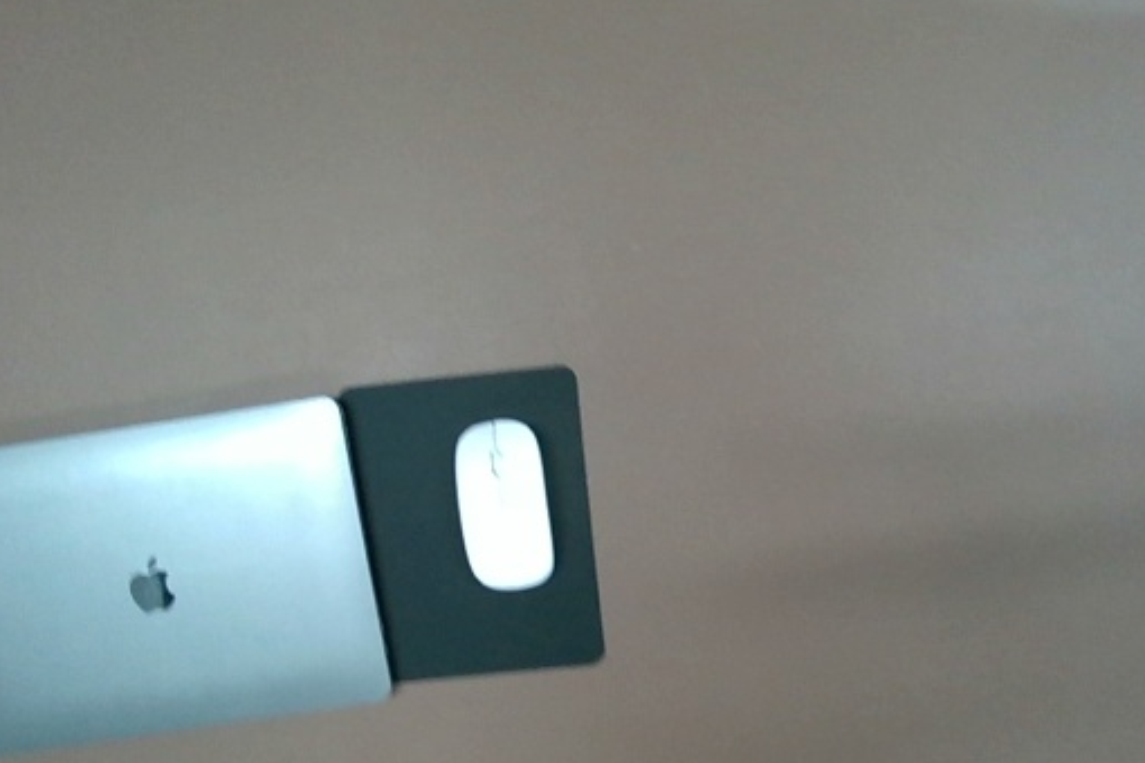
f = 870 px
Width-wise, the white mouse comes in at 59 mm.
From one end to the other, the white mouse is roughly 116 mm.
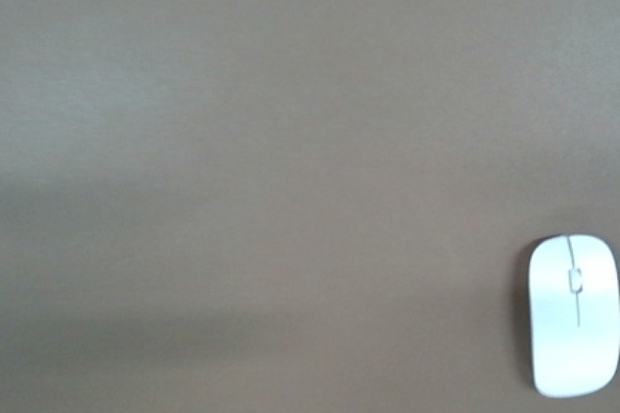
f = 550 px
Width-wise, the mouse comes in at 57 mm.
From one end to the other, the mouse is roughly 110 mm.
